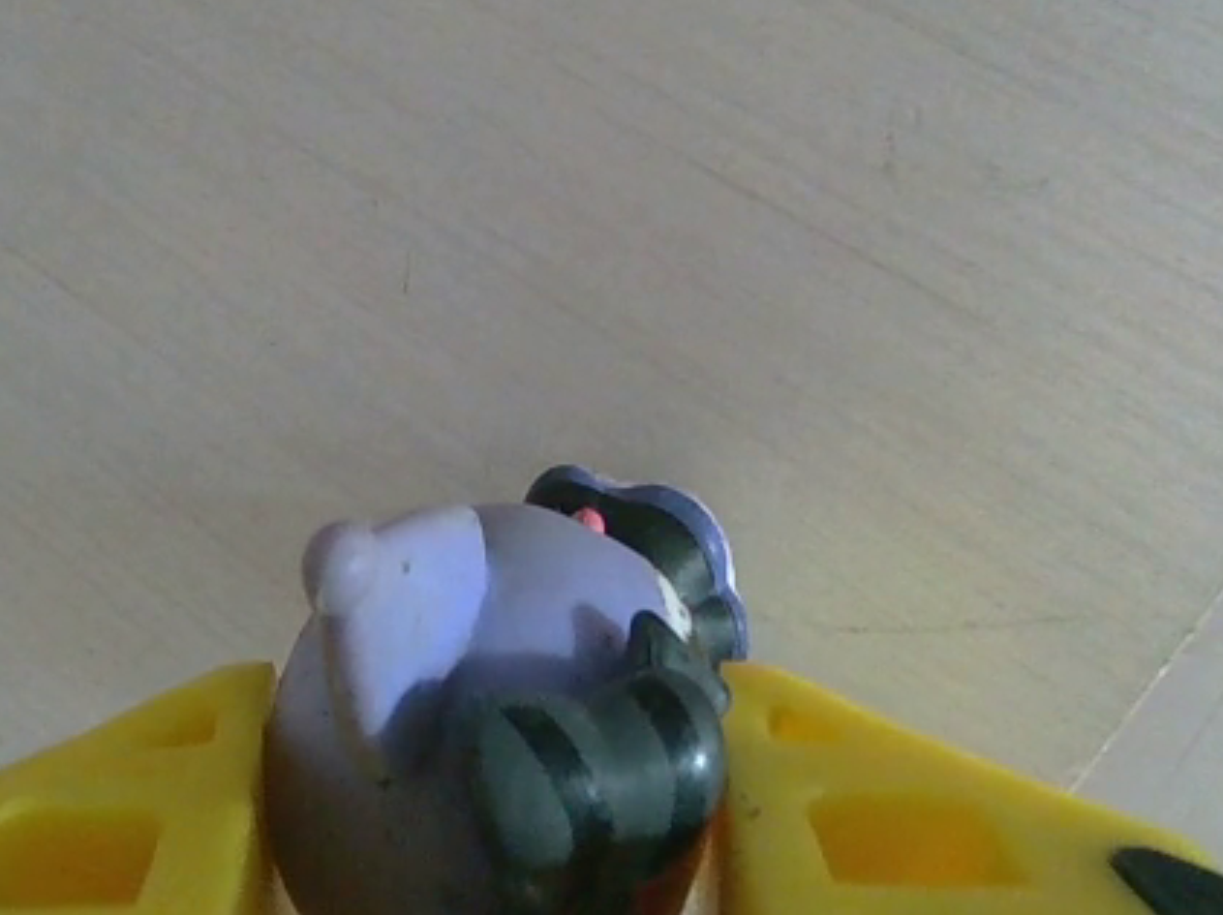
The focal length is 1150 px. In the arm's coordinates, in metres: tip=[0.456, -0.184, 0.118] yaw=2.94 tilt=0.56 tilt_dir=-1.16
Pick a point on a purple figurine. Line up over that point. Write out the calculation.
Purple figurine: at (495, 739)
Spot straight below the gripper: (499, 740)
Gap right in the picture ≈ 0.008 m
Gap up in the picture ≈ 0.009 m
Picture right, in the arm's axes = (cos(yaw), sin(yaw)) = (cos(2.94), sin(2.94)) = (-0.980, 0.200)
Picture up, in the arm's axes = (-sin(yaw), cos(yaw)) = (-0.200, -0.980)
Move = gap right × picture right + gap up × picture up = 0.008 × (-0.980, 0.200) + 0.009 × (-0.200, -0.980) = (-0.010, -0.007) m
New position = tip + move = (0.456, -0.184) + (-0.010, -0.007) = (0.446, -0.191) m
Distance to move = √((-0.010)² + (-0.007)²) = 0.012 m
Lined up before moving (within 0.02 m)? 0.012 < 0.02, so yes
